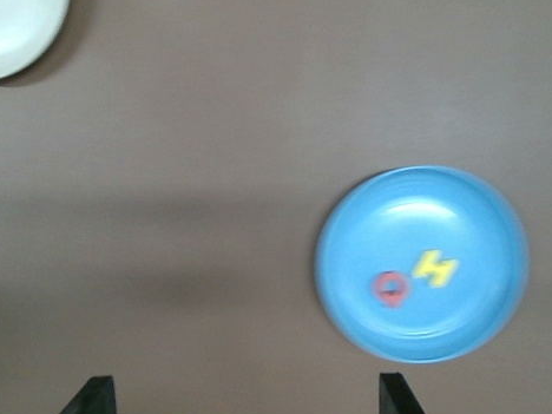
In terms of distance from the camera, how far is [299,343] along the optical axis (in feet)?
1.58

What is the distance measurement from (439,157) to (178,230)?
27.7cm

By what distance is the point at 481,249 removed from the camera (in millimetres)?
454

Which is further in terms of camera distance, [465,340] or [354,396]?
[354,396]

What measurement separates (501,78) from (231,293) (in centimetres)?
34.7

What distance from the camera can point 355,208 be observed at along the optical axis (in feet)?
1.48

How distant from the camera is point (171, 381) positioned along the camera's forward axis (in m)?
0.49

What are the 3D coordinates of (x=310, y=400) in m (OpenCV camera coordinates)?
(0.038, 0.209, 0.487)

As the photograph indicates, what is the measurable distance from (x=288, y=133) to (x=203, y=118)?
0.09 metres

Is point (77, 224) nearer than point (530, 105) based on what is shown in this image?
No

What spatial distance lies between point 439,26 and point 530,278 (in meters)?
0.27

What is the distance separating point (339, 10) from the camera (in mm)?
450

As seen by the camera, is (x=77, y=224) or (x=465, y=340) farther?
(x=77, y=224)

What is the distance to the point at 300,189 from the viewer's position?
18.41 inches

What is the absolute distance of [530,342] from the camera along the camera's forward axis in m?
0.47

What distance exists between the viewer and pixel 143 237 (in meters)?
0.48

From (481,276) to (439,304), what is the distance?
0.05 m

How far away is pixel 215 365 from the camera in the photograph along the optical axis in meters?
0.49

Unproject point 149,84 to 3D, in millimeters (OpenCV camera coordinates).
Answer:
(-129, -125, 467)

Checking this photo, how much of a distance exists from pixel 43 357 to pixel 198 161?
0.28 metres

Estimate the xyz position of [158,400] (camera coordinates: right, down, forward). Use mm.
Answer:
(-129, 213, 497)
